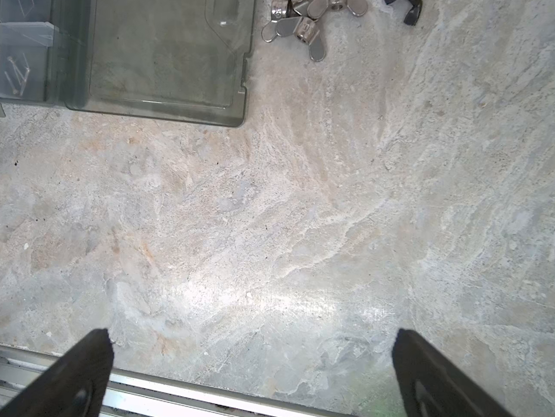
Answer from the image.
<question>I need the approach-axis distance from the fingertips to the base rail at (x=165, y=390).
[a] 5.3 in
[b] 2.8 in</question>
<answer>a</answer>
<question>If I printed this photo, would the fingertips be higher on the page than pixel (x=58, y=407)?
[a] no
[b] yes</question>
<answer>b</answer>
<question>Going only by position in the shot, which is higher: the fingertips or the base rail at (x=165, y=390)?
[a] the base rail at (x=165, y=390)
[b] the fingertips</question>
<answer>b</answer>
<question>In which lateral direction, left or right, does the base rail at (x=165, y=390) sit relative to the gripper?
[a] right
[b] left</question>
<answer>b</answer>
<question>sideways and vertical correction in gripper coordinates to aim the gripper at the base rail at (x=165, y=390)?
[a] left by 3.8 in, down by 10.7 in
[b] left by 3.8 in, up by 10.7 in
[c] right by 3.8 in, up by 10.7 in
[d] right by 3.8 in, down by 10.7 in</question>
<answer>a</answer>
